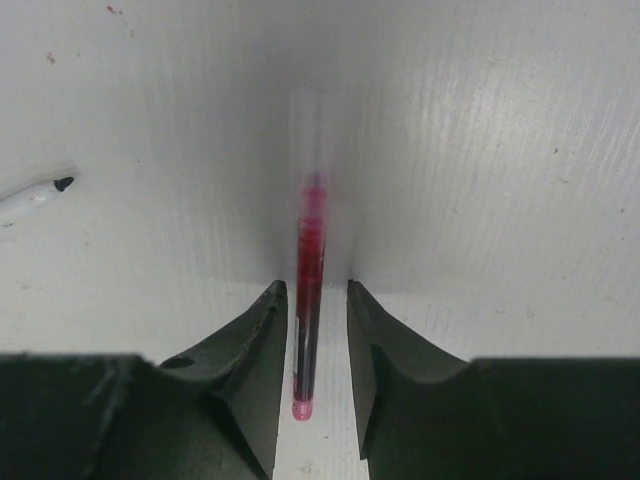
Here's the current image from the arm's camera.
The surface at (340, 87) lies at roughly 0.121 m from the camera.
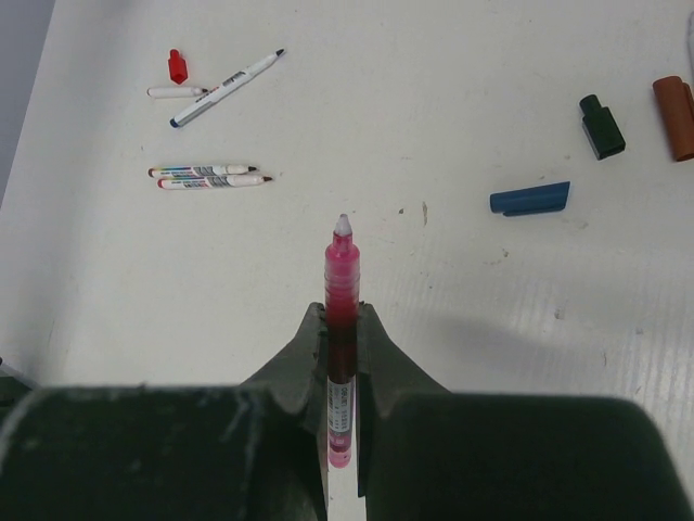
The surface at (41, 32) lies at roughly 0.651 m from the camera.
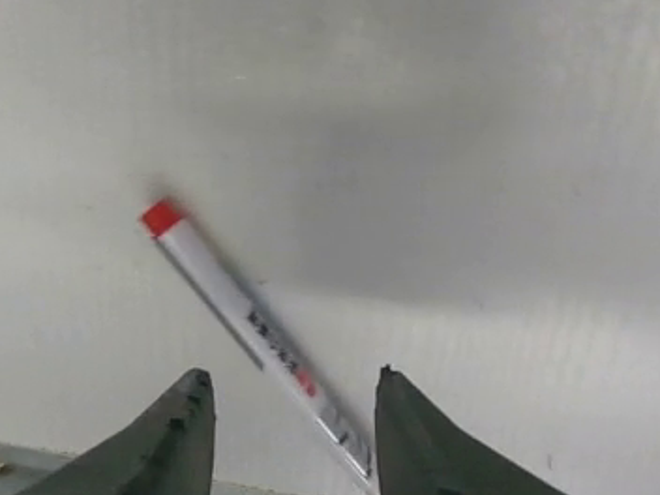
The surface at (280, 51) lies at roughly 0.186 m from the camera.
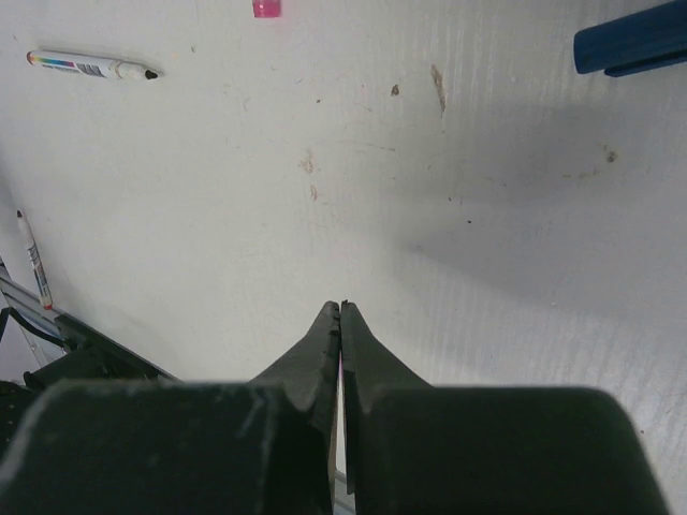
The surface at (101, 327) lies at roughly 0.433 m from the camera.
